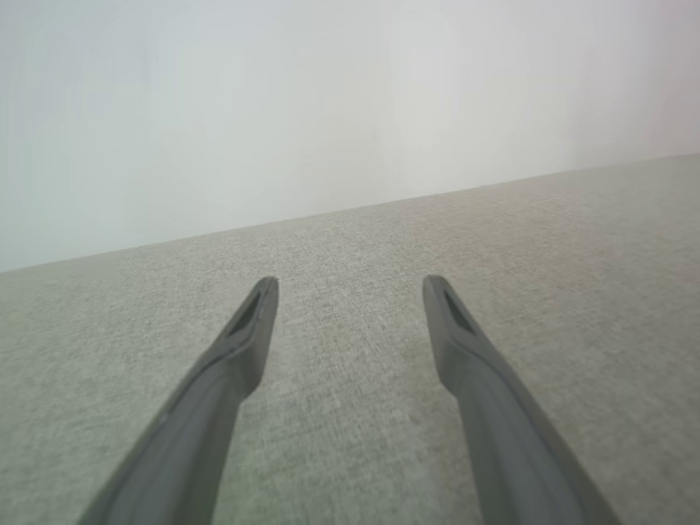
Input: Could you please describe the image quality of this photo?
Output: Slightly soft and hazy, with low contrast.
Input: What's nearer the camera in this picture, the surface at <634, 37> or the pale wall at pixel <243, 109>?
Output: the pale wall at pixel <243, 109>
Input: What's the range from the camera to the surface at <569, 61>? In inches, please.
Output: roughly 20.4 inches
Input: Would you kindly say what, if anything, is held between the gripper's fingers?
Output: Nothing is held; the fingers are open and the gap between them is empty.
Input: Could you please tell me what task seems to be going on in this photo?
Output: No particular task is evident, as the view shows only the gripper in front of a bare surface.
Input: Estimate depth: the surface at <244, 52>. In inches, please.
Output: roughly 14.8 inches
